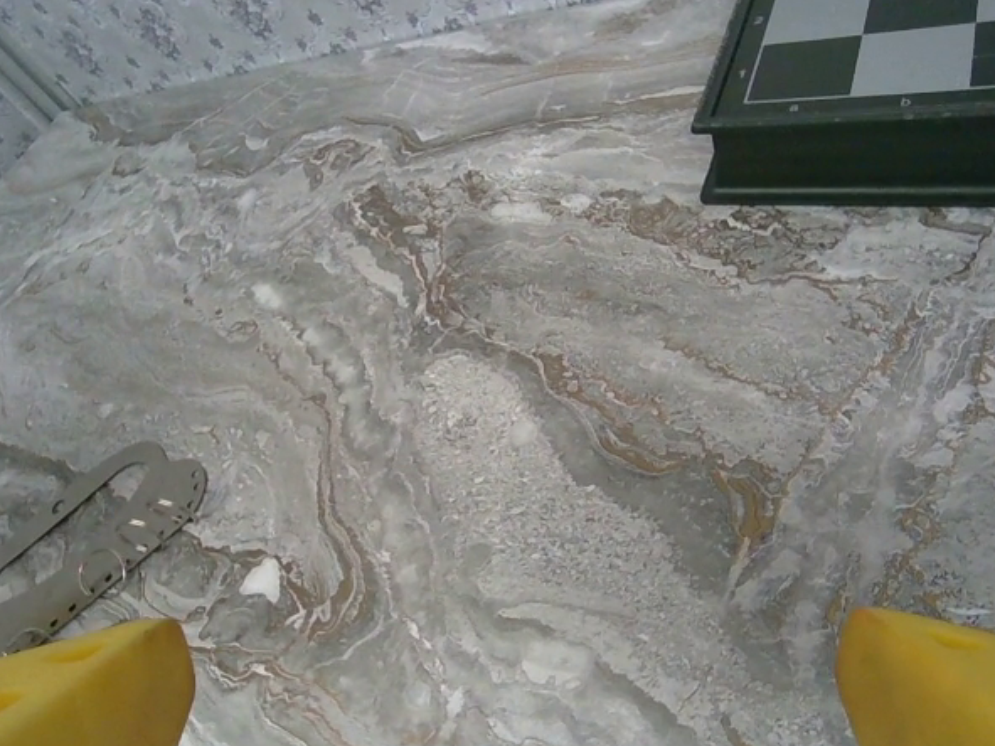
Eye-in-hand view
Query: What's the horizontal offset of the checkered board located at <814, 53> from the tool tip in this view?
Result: Right 5.2 inches.
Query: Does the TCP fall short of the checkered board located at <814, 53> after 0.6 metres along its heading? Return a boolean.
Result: False
